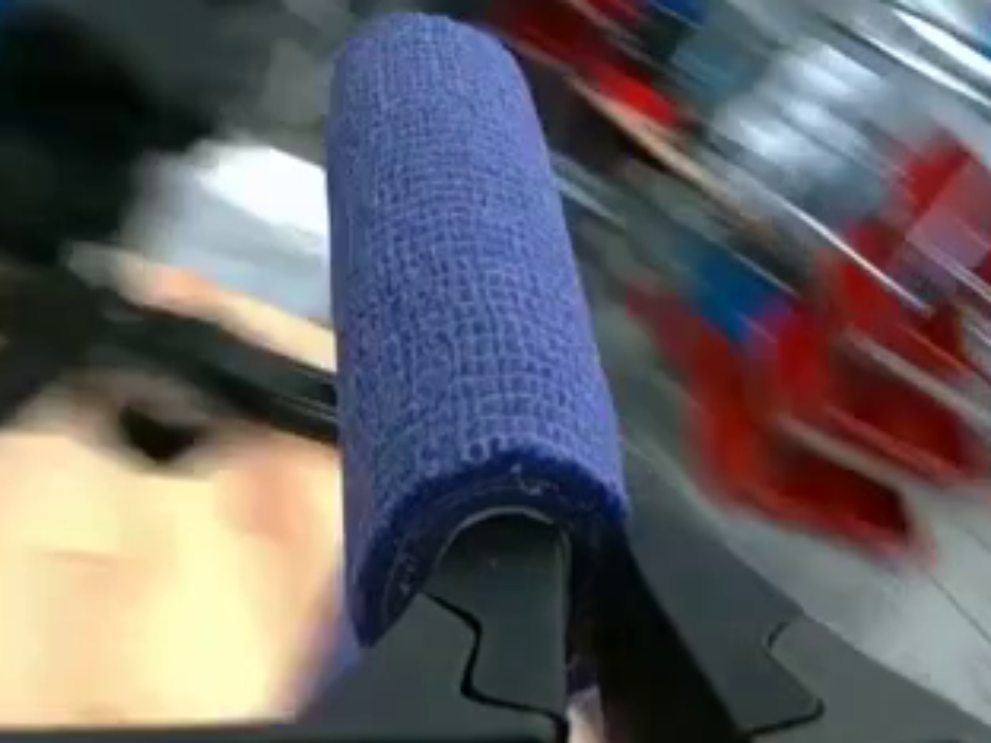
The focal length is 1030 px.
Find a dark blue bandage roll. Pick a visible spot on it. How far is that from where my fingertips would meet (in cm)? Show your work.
Where the fingertips would meet: at (578, 509), depth: about 10.9 cm
Dark blue bandage roll: at (478, 411), depth: about 9.5 cm
Ahead = object depth - fingertip depth = 9.5 - 10.9 = -1.4 cm
Right of the fingertips: about -1.1 cm
Down from the fingertips: about -1.1 cm
Distance = sqrt(ahead^2 + right^2 + down^2) = sqrt((-1.4)^2 + (-1.1)^2 + (-1.1)^2) = 2.1 cm
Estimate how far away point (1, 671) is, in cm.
42.7
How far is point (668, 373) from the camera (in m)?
3.605
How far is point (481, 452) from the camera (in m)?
0.091
